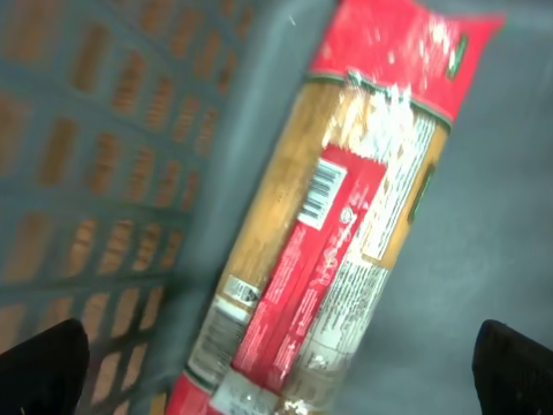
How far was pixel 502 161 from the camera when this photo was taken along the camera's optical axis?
0.668 feet

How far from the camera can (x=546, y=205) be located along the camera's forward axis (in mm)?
197

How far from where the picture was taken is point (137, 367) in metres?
0.217

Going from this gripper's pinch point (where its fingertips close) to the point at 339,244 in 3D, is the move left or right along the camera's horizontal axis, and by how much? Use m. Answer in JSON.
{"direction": "right", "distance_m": 0.032}

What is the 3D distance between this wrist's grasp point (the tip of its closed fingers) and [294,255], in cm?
9.5

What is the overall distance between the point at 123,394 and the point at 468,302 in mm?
200

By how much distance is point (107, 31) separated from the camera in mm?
139

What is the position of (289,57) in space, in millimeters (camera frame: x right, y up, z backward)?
(8, 94, -234)

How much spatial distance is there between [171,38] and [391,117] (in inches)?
4.34

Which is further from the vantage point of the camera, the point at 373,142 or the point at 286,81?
the point at 286,81

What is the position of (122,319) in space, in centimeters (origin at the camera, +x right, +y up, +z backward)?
(-8.0, -5.9, -19.4)

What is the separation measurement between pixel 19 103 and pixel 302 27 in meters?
0.171

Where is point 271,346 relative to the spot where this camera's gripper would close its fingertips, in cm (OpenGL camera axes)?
(-0.1, -3.6, -9.3)

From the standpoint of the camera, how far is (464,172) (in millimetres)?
208

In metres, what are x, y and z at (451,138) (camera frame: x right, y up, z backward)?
(0.098, 0.039, -0.210)

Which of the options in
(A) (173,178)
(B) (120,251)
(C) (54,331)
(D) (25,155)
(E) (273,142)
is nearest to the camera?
(C) (54,331)

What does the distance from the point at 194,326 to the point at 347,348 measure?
0.320 ft

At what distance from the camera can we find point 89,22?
13.1 cm

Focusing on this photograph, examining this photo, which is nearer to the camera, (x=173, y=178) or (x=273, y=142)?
(x=173, y=178)

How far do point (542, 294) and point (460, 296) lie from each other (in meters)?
0.040

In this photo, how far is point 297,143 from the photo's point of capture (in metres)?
0.202

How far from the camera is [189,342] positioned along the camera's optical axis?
23.2cm

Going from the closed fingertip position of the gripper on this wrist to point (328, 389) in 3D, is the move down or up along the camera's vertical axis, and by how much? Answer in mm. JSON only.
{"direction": "down", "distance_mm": 59}

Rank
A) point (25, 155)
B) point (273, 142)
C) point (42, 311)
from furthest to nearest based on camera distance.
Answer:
1. point (273, 142)
2. point (42, 311)
3. point (25, 155)

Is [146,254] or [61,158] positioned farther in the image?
[146,254]

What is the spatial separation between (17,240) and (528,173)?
0.239 metres

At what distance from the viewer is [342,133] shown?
0.618 feet
